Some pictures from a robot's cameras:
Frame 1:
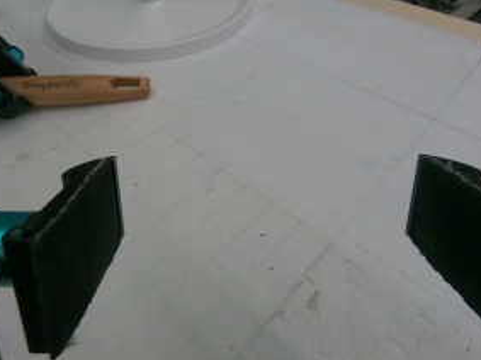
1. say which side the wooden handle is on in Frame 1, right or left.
Left
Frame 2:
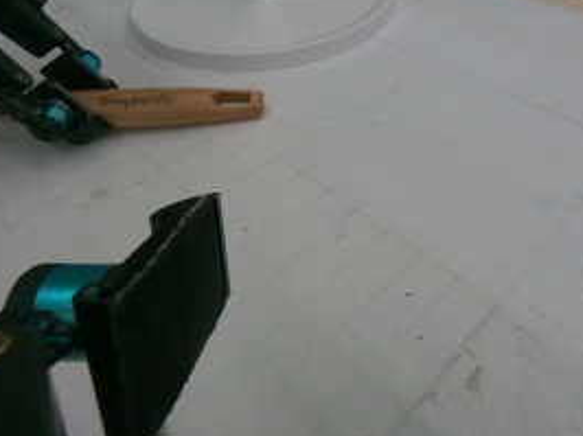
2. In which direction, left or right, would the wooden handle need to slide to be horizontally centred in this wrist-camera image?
Right
